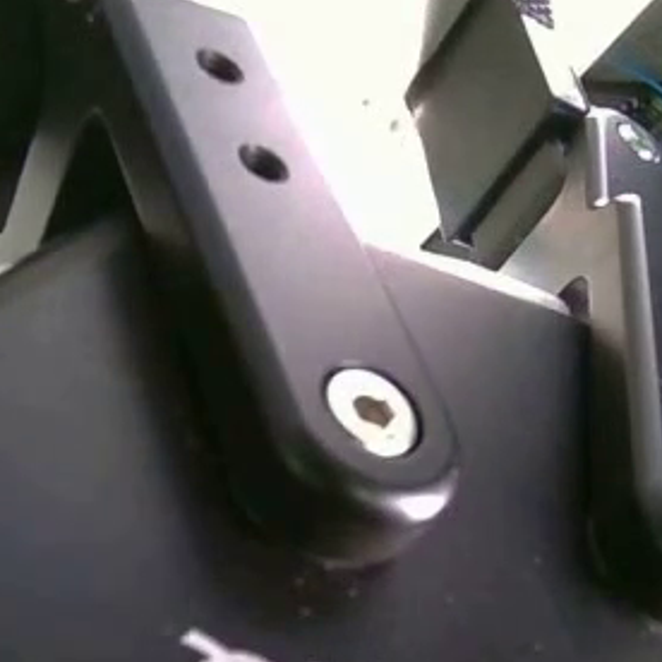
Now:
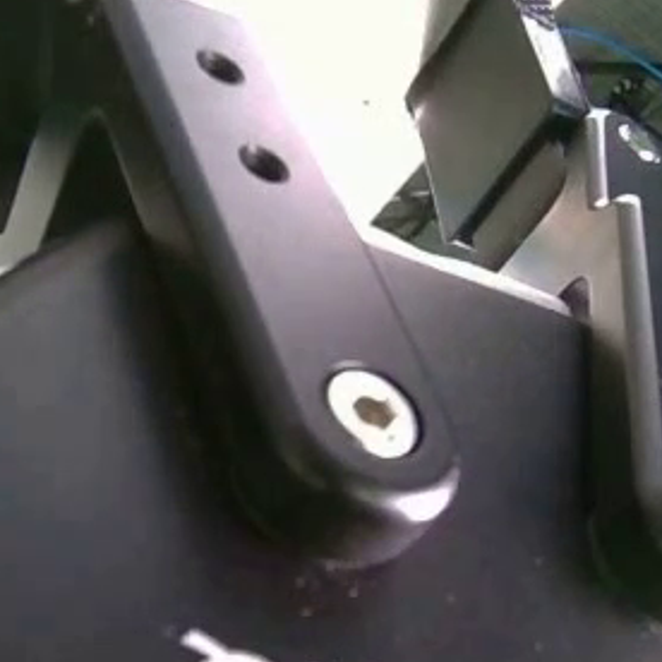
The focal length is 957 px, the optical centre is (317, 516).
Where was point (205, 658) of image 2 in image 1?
moved
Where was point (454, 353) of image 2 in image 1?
moved
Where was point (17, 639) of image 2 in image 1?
on the gripper
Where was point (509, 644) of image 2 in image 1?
on the gripper
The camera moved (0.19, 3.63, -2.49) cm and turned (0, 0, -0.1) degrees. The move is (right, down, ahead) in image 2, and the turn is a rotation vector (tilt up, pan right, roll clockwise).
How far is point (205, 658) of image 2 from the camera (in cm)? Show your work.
Match in image 1: it moved, so can't triangulate
Depth ≈ 6.5 cm
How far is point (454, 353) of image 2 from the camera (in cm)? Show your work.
Match in image 1: it moved, so can't triangulate
Depth ≈ 9.6 cm
